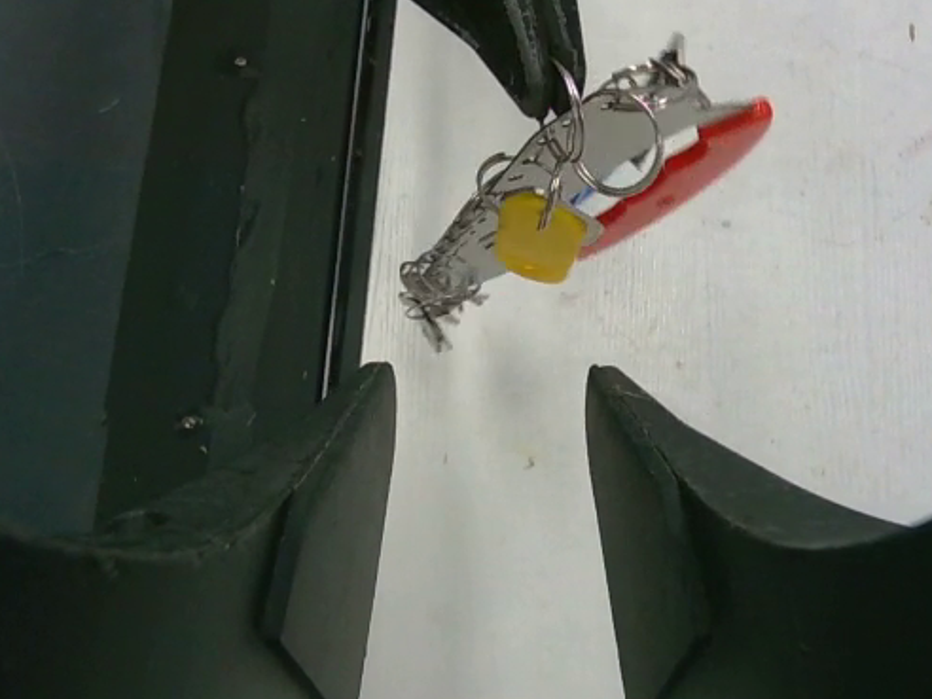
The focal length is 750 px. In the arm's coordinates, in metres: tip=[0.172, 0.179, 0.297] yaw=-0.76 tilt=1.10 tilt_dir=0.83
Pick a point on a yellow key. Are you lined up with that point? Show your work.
Yellow key: at (533, 252)
Spot straight below the gripper: (516, 439)
Gap right in the image: about 0.009 m
Gap up in the image: about 0.034 m
Image right, in the arm's axes = (cos(yaw), sin(yaw)) = (cos(-0.76), sin(-0.76)) = (0.725, -0.689)
Image up, in the arm's axes = (-sin(yaw), cos(yaw)) = (0.689, 0.725)
Move = gap right * image right + gap up * image up = 0.009 * (0.725, -0.689) + 0.034 * (0.689, 0.725) = (0.030, 0.018) m
Target = tip + move = (0.172, 0.179) + (0.030, 0.018) = (0.202, 0.197) m
Distance to move = sqrt(0.030^2 + 0.018^2) = 0.035 m
Lined up (within 0.02 m)? 0.035 >= 0.02, so no
